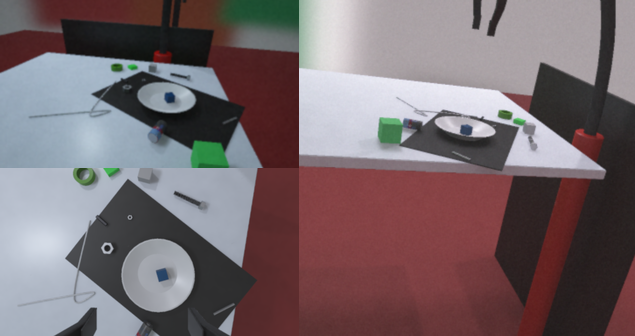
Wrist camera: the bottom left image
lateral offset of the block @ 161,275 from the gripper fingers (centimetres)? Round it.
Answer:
Right by 4 cm
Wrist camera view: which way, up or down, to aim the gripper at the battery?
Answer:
Down
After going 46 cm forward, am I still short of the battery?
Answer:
No
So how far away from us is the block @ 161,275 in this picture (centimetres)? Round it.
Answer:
40 cm
